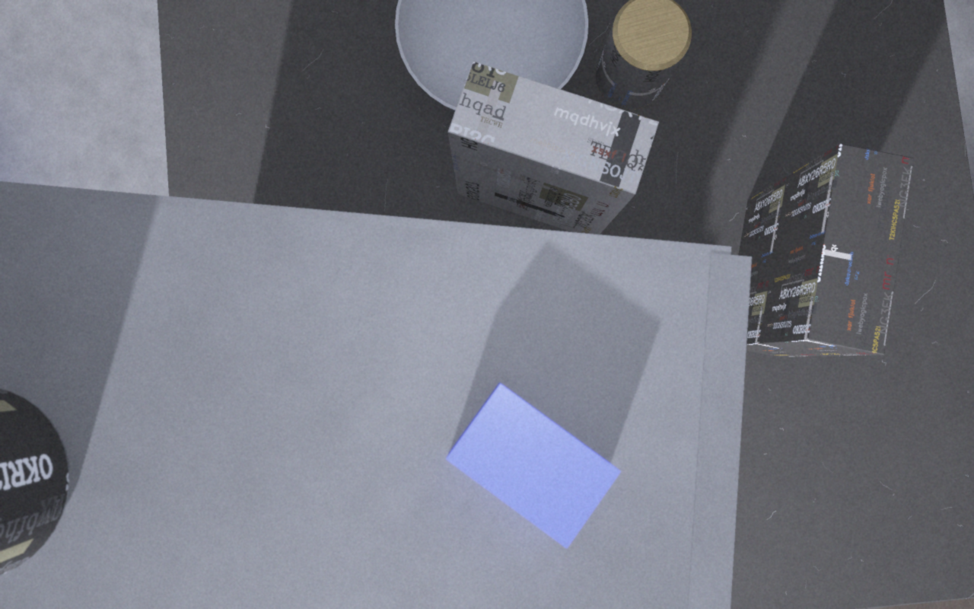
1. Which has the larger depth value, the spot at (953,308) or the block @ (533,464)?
Comparing how far the spot at (953,308) and the block @ (533,464) are from the camera, the farther is the spot at (953,308).
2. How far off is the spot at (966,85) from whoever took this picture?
The estimated depth of the spot at (966,85) from the camera is 160 centimetres.
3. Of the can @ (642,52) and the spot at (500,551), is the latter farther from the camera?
No
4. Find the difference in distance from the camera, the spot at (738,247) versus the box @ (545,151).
The additional distance from the camera to the spot at (738,247), beyond the box @ (545,151), is 20 centimetres.
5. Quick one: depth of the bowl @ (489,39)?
The camera is separated from the bowl @ (489,39) by 77 centimetres.
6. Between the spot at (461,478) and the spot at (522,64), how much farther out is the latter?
The depth offset of the spot at (522,64) relative to the spot at (461,478) is 48 centimetres.
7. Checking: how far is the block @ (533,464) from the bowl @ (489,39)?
Straight-line distance, the block @ (533,464) to the bowl @ (489,39): 61 centimetres.
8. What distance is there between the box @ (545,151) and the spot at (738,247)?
The box @ (545,151) and the spot at (738,247) sit about 31 centimetres from each other.
